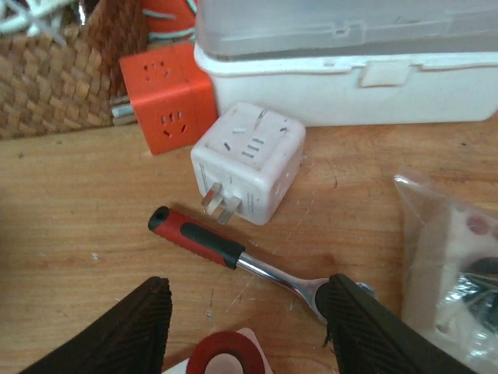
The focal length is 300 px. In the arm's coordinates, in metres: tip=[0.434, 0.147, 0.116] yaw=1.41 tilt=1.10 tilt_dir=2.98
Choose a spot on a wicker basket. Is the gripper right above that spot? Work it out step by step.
Wicker basket: at (57, 89)
Spot straight below the gripper: (251, 337)
Error right in the picture ≈ -0.143 m
Error up in the picture ≈ 0.159 m
Picture right, in the arm's axes = (cos(yaw), sin(yaw)) = (cos(1.41), sin(1.41)) = (0.160, 0.987)
Picture up, in the arm's axes = (-sin(yaw), cos(yaw)) = (-0.987, 0.160)
Move = error right × picture right + error up × picture up = -0.143 × (0.160, 0.987) + 0.159 × (-0.987, 0.160) = (-0.180, -0.116) m
New position = tip + move = (0.434, 0.147) + (-0.180, -0.116) = (0.254, 0.031) m
Distance to move = √((-0.180)² + (-0.116)²) = 0.214 m
Lined up (within 0.02 m)? 0.214 ≥ 0.02, so no
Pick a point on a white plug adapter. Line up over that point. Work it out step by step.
White plug adapter: at (246, 159)
Spot straight below the gripper: (251, 337)
Error right in the picture ≈ -0.003 m
Error up in the picture ≈ 0.089 m
Picture right, in the arm's axes = (cos(yaw), sin(yaw)) = (cos(1.41), sin(1.41)) = (0.160, 0.987)
Picture up, in the arm's axes = (-sin(yaw), cos(yaw)) = (-0.987, 0.160)
Move = error right × picture right + error up × picture up = -0.003 × (0.160, 0.987) + 0.089 × (-0.987, 0.160) = (-0.088, 0.011) m
New position = tip + move = (0.434, 0.147) + (-0.088, 0.011) = (0.346, 0.158) m
Distance to move = √((-0.088)² + 0.011²) = 0.089 m
Lined up to begin with (within 0.02 m)? 0.089 ≥ 0.02, so no
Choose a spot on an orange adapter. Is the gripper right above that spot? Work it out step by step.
Orange adapter: at (170, 91)
Spot straight below the gripper: (251, 337)
Error right in the picture ≈ -0.057 m
Error up in the picture ≈ 0.150 m
Picture right, in the arm's axes = (cos(yaw), sin(yaw)) = (cos(1.41), sin(1.41)) = (0.160, 0.987)
Picture up, in the arm's axes = (-sin(yaw), cos(yaw)) = (-0.987, 0.160)
Move = error right × picture right + error up × picture up = -0.057 × (0.160, 0.987) + 0.150 × (-0.987, 0.160) = (-0.157, -0.032) m
New position = tip + move = (0.434, 0.147) + (-0.157, -0.032) = (0.277, 0.115) m
Distance to move = √((-0.157)² + (-0.032)²) = 0.160 m
Lined up (within 0.02 m)? 0.160 ≥ 0.02, so no
